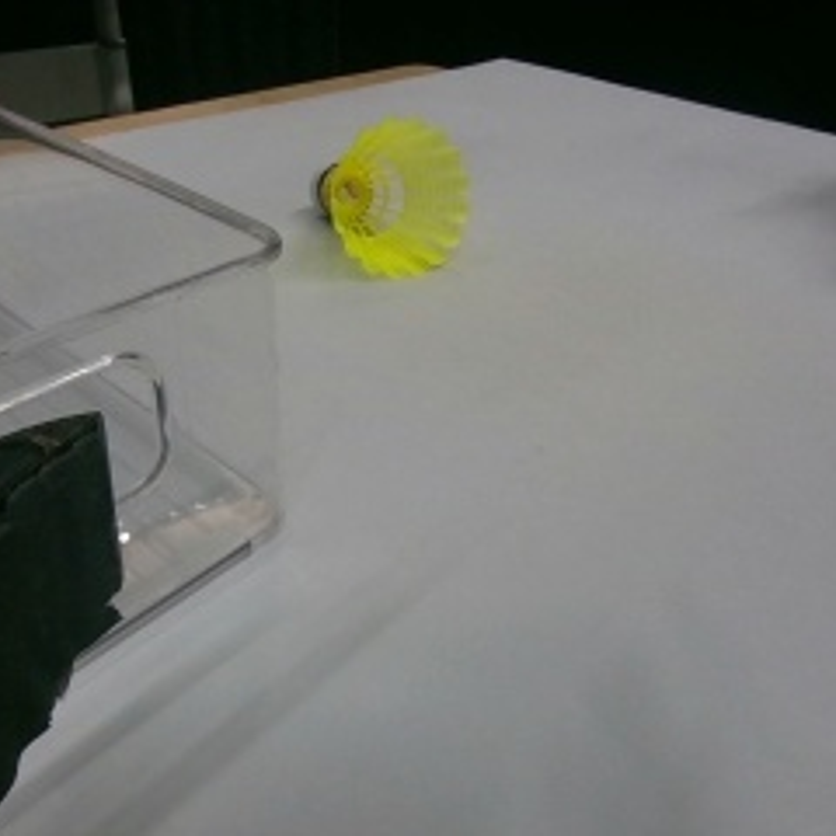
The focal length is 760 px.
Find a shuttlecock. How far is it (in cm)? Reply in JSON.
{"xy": [395, 186], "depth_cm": 32.4}
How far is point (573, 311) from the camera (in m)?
0.31
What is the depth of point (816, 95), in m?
0.63
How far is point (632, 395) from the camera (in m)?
0.26
